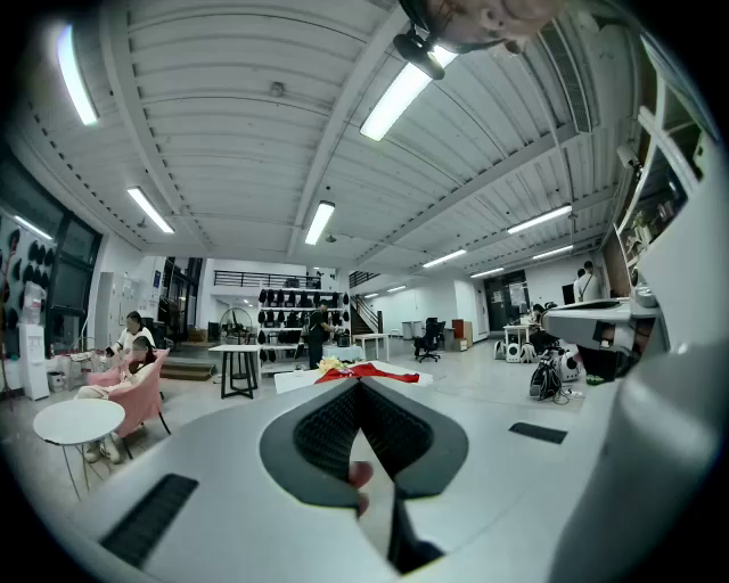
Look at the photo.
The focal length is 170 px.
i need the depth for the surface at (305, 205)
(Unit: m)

2.152 m.

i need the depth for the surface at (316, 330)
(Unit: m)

2.928 m.

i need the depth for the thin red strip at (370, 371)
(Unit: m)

0.985 m.

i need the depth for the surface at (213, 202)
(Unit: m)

1.955 m.

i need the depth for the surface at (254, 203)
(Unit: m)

2.202 m.

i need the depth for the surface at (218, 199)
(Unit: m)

1.931 m.

